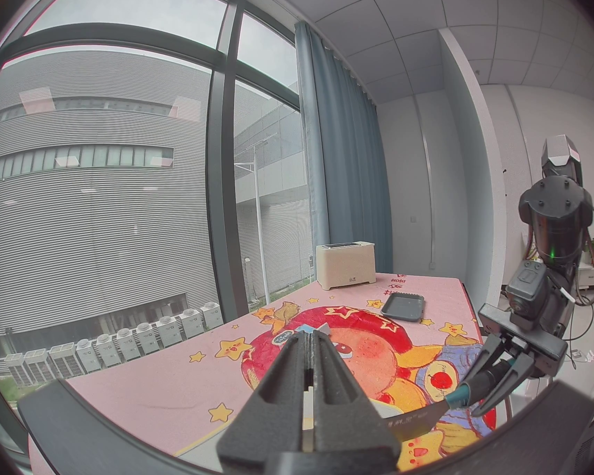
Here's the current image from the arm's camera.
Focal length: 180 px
Q1. Is the gap between the camera and point x=300, y=143 smaller than 100 inches? Yes or no?
A1. Yes

Q2. In the actual world, point x=425, y=302 is how far from point x=417, y=123? Use a full sentence.
A2. The distance separating point x=425, y=302 and point x=417, y=123 is roughly 114.3 inches.

Q3. Would point x=452, y=192 be farther from the viewpoint than point x=412, y=301? Yes or no?
A3. Yes

Q4. Guess how far point x=425, y=302 is from the lens. Use a full sentence.
A4. Point x=425, y=302 is at a depth of 18.0 inches.

Q5. Estimate how far from the lens point x=394, y=363 is. Use a full sentence.
A5. The distance from the camera to point x=394, y=363 is 10.2 inches.

Q6. Which of the two, point x=277, y=221 or point x=417, y=123, is further from the camera? Use a full sentence.
A6. Out of point x=277, y=221 and point x=417, y=123, the one further from the camera is point x=417, y=123.

Q7. Compute the norm of the vector from point x=277, y=221 to point x=452, y=192. Use a full sentence.
A7. The real-world distance between point x=277, y=221 and point x=452, y=192 is approximately 96.5 inches.

